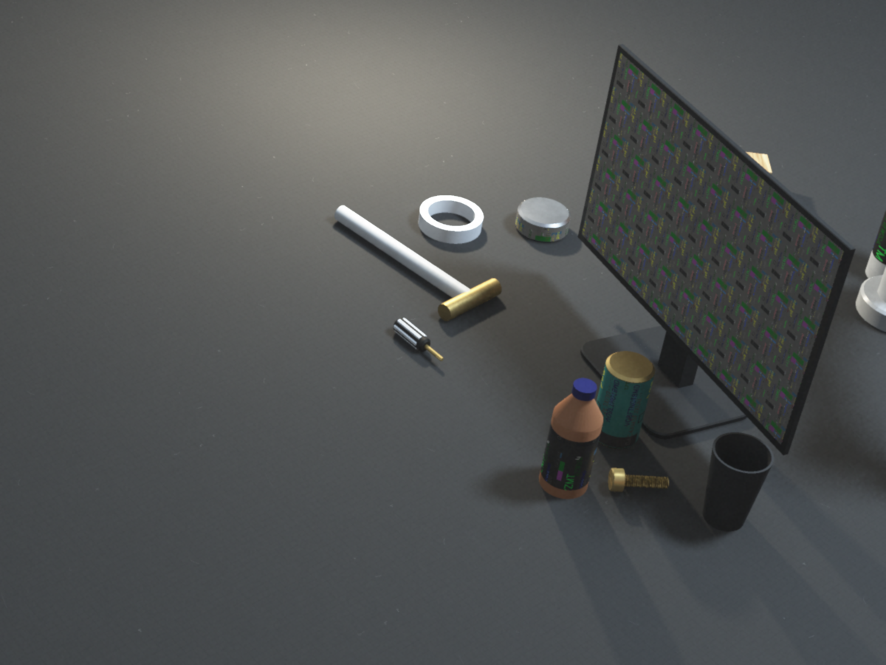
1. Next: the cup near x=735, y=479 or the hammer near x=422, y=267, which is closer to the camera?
the cup
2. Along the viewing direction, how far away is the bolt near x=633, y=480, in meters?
approx. 2.22m
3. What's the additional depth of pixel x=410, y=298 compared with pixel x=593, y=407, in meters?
approx. 0.37m
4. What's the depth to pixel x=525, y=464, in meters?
approx. 2.25m
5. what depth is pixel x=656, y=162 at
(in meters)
approx. 2.33m
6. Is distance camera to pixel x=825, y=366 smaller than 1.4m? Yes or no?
no
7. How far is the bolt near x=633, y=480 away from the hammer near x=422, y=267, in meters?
approx. 0.52m
